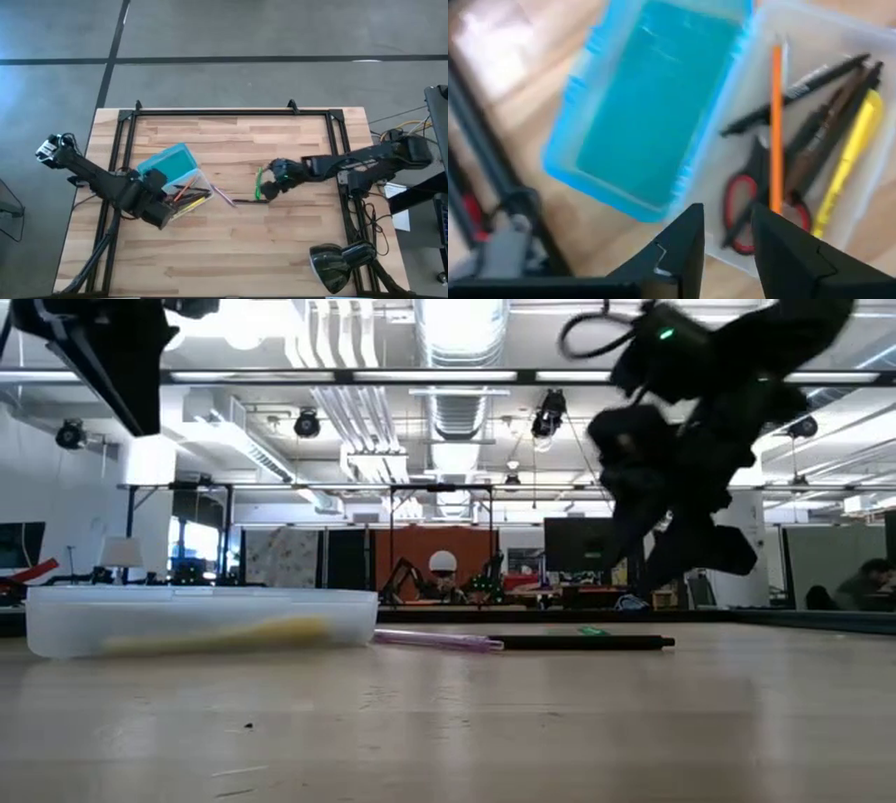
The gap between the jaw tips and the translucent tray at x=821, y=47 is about 22.4 cm.
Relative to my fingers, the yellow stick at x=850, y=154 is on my right.
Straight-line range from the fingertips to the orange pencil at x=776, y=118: 17.2 cm.
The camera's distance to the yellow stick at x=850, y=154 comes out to 24.9 cm.
